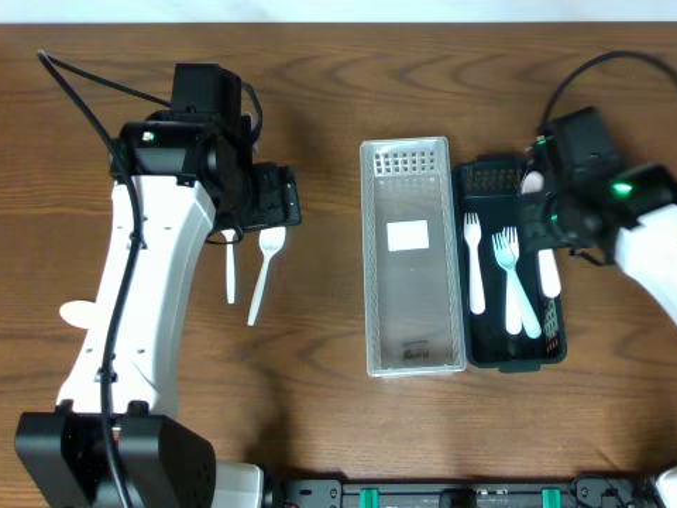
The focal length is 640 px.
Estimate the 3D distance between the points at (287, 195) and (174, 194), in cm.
22.6
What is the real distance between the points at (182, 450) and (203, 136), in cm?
23.4
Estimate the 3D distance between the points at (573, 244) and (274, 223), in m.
0.33
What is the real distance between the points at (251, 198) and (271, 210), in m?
0.03
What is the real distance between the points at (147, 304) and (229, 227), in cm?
24.4
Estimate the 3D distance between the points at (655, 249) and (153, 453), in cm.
38.8
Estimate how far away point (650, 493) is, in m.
0.70
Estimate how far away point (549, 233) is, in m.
0.72
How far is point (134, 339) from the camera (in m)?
0.43
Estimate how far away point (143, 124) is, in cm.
51.1
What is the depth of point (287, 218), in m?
0.70
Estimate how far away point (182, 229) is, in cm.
47.5
